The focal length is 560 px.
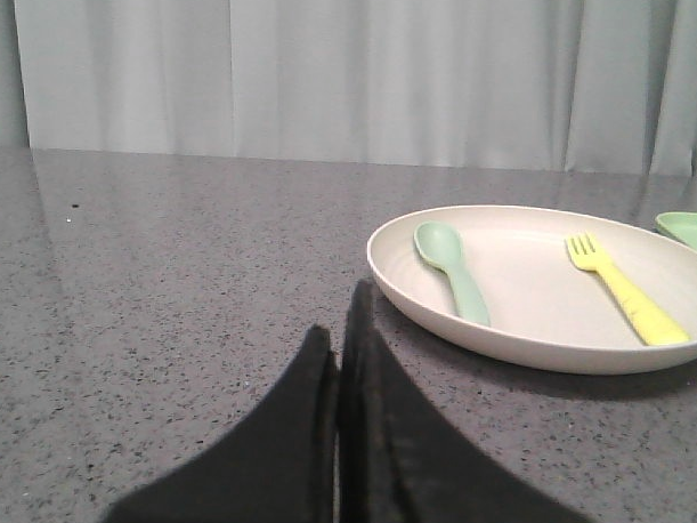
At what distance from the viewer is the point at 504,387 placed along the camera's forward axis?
281mm

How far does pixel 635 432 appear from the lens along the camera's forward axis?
0.252m

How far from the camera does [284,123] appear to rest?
0.738 m

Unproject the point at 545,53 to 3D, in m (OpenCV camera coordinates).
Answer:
(0.241, -0.254, 0.678)

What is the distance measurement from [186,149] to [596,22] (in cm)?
53.9

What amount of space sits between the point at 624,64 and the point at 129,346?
0.644 metres

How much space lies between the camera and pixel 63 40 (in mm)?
721

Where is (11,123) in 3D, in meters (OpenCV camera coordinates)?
(-0.464, -0.190, 0.773)

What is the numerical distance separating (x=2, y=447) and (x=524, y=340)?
231mm

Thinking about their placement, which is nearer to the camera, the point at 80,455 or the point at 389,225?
the point at 80,455

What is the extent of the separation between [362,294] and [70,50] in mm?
748

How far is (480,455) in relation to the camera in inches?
2.95

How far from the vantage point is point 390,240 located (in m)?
0.410

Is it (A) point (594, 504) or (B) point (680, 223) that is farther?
(B) point (680, 223)

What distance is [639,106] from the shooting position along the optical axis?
691mm

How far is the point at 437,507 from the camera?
0.202 ft
